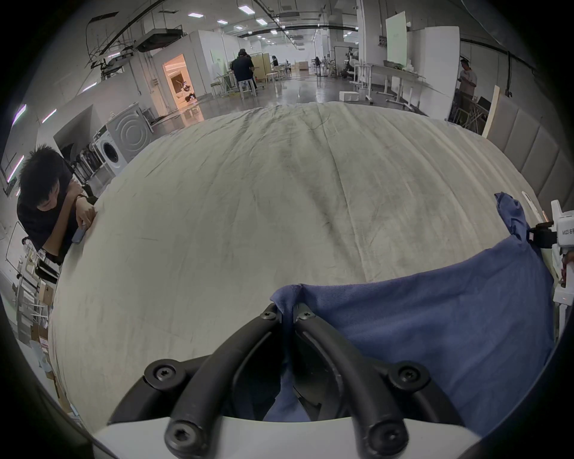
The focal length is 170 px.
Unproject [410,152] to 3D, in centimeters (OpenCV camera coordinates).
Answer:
(26.2, -16.5, 27.7)

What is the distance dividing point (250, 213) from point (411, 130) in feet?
1.651

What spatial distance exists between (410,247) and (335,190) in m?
0.122

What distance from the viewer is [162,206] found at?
258 mm

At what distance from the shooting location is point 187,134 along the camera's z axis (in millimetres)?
520

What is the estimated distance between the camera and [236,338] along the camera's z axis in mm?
67

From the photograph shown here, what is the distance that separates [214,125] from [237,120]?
0.099 meters

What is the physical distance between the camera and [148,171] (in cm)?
37.9

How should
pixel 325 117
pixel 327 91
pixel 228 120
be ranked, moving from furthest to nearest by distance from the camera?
pixel 327 91 → pixel 228 120 → pixel 325 117

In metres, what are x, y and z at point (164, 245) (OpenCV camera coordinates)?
(-0.176, 0.022, 0.203)

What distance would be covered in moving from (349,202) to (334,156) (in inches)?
4.54

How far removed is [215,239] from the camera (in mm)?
198

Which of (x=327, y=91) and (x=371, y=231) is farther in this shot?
(x=327, y=91)

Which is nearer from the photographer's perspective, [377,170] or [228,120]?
[377,170]

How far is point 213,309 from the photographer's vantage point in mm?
148

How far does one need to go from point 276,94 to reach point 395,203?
406.0 cm

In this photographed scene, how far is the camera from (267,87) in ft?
12.265

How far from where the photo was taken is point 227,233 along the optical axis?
20.1 centimetres

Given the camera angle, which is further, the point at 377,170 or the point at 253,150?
the point at 253,150

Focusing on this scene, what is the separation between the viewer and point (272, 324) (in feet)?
0.267

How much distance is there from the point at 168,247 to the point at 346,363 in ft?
0.798

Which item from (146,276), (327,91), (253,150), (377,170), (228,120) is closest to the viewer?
(146,276)

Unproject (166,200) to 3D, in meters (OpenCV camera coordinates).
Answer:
(-0.227, -0.056, 0.266)
